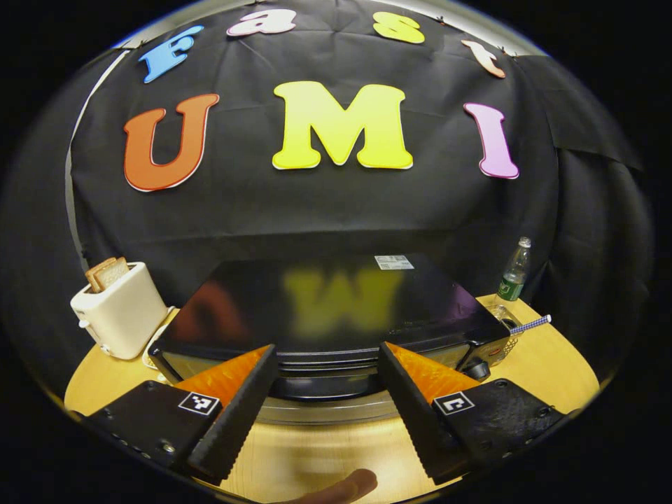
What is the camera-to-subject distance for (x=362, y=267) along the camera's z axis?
27.2 centimetres

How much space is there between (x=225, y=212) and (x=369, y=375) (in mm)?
460

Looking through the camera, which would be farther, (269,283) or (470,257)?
(470,257)

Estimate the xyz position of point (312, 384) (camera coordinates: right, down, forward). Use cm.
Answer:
(-1.5, 10.2, 12.6)

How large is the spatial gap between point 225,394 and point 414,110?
2.120ft

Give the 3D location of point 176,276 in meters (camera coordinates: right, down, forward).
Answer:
(-0.415, 0.069, 0.470)

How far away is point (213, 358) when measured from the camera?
12.2 centimetres

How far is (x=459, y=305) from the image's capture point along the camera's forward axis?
183 mm

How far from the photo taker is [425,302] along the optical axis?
0.628 ft

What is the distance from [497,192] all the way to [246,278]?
0.673 meters

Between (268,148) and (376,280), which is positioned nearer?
(376,280)

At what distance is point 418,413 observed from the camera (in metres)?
0.067

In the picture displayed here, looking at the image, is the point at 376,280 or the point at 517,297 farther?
the point at 517,297

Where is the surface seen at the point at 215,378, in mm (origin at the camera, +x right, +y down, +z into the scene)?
(-63, 76, 88)

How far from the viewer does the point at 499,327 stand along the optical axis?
14.5cm

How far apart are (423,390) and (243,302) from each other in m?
0.173

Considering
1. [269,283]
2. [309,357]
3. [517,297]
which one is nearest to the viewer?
[309,357]

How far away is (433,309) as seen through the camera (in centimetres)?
18.1

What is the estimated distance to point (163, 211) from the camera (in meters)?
0.417

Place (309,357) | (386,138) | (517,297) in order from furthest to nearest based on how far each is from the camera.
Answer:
(386,138) → (517,297) → (309,357)

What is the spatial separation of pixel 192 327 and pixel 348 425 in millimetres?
223

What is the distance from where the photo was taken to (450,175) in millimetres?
486

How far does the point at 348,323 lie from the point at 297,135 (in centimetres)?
44.5
